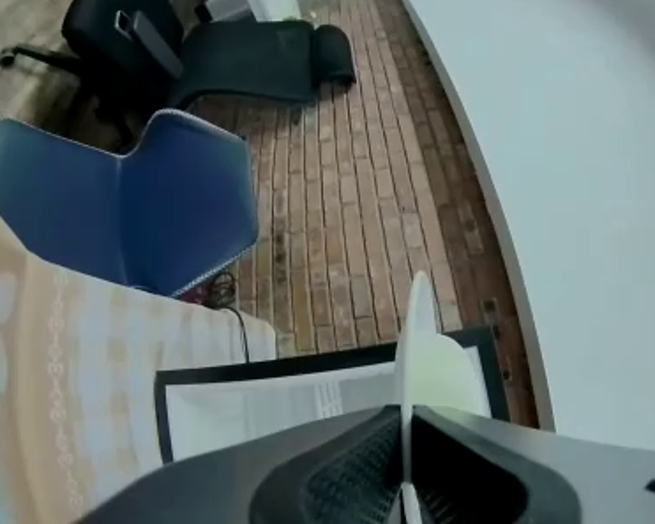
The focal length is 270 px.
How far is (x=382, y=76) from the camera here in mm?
1014

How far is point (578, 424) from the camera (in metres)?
0.349

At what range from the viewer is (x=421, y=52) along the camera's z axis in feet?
3.347

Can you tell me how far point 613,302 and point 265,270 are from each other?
0.983m

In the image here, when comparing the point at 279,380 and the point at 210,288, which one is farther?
the point at 210,288

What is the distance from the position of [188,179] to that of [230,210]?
143 millimetres

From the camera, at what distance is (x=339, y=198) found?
2.824ft

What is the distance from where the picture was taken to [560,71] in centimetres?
64.2

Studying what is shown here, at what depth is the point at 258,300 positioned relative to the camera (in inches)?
33.07

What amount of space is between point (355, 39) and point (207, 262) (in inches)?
51.36

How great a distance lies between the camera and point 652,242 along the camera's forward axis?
1.266ft

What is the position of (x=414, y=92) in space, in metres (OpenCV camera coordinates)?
(0.304, -0.683, 0.934)

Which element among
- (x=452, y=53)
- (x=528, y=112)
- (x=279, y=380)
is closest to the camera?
(x=279, y=380)

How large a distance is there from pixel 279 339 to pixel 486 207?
73.0 cm

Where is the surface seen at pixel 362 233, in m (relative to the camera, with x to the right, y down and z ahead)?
(0.103, -0.085, 0.796)

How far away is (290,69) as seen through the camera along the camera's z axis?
948mm

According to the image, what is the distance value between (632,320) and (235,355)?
3.159 ft

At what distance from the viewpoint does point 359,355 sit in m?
0.284

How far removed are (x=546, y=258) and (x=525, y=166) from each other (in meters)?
0.273

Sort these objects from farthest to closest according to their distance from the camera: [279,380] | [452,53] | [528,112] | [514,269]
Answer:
[452,53] > [528,112] > [514,269] > [279,380]

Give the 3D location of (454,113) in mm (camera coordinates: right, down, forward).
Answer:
(394, -511, 766)

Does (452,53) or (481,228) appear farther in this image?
(452,53)

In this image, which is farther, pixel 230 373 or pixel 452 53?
pixel 452 53
